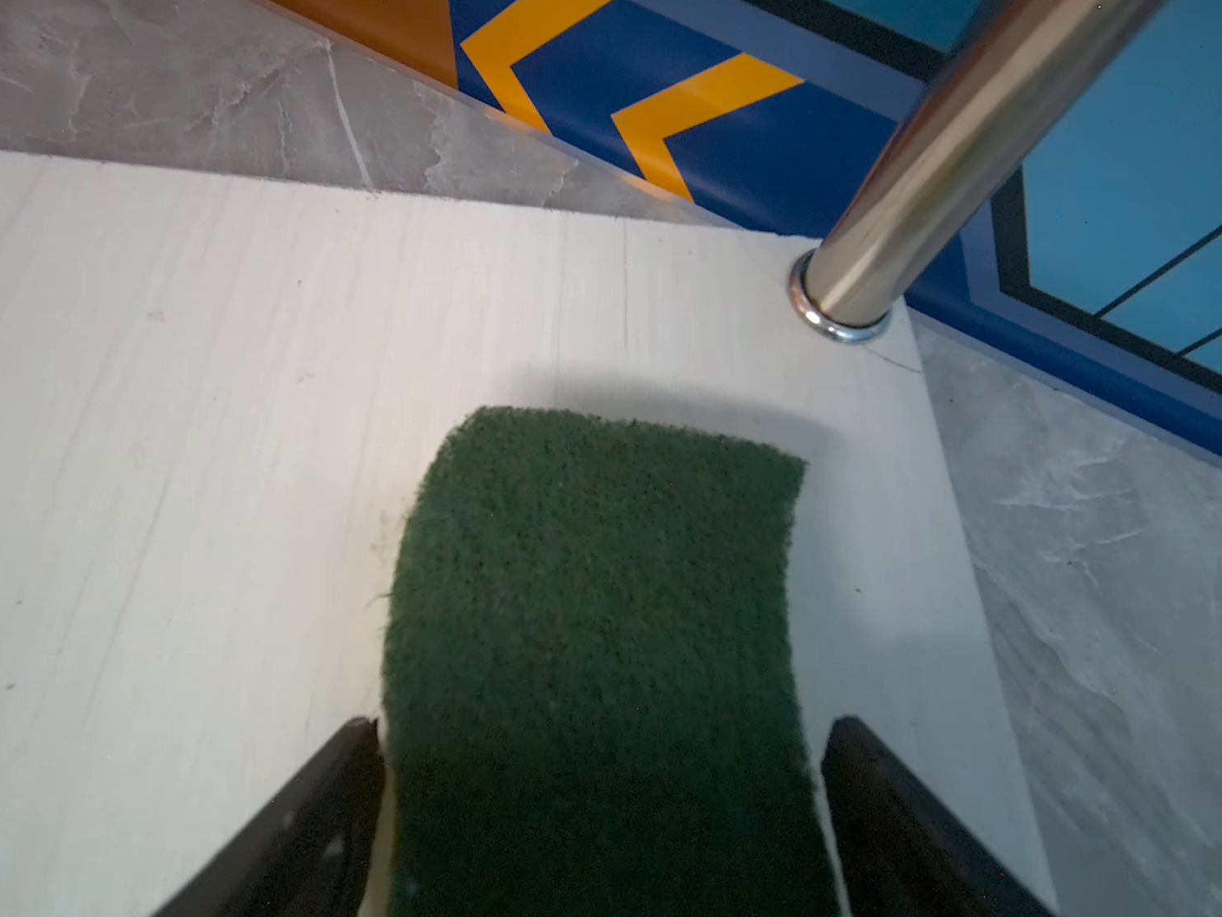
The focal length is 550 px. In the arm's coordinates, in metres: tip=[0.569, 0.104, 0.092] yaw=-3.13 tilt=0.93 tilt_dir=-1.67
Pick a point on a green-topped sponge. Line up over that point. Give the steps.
Green-topped sponge: at (592, 569)
Where the gripper would land: (618, 753)
Gap right in the picture ≈ -0.007 m
Gap up in the picture ≈ 0.025 m
Picture right, in the arm's axes = (cos(yaw), sin(yaw)) = (cos(-3.13), sin(-3.13)) = (-1.000, -0.012)
Picture up, in the arm's axes = (-sin(yaw), cos(yaw)) = (0.012, -1.000)
Move = gap right * picture right + gap up * picture up = -0.007 * (-1.000, -0.012) + 0.025 * (0.012, -1.000) = (0.007, -0.025) m
Target = tip + move = (0.569, 0.104) + (0.007, -0.025) = (0.576, 0.079) m
Length of the move = sqrt(0.007^2 + (-0.025)^2) = 0.026 m
Already lined up (within 0.02 m)? 0.026 >= 0.02, so no
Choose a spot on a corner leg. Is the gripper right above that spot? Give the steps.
Corner leg: at (915, 152)
Where the gripper would land: (618, 753)
Gap right in the picture ≈ 0.058 m
Gap up in the picture ≈ 0.106 m
Picture right, in the arm's axes = (cos(yaw), sin(yaw)) = (cos(-3.13), sin(-3.13)) = (-1.000, -0.012)
Picture up, in the arm's axes = (-sin(yaw), cos(yaw)) = (0.012, -1.000)
Move = gap right * picture right + gap up * picture up = 0.058 * (-1.000, -0.012) + 0.106 * (0.012, -1.000) = (-0.057, -0.107) m
Target = tip + move = (0.569, 0.104) + (-0.057, -0.107) = (0.512, -0.003) m
Length of the move = sqrt((-0.057)^2 + (-0.107)^2) = 0.121 m
Lined up (within 0.02 m)? 0.121 >= 0.02, so no
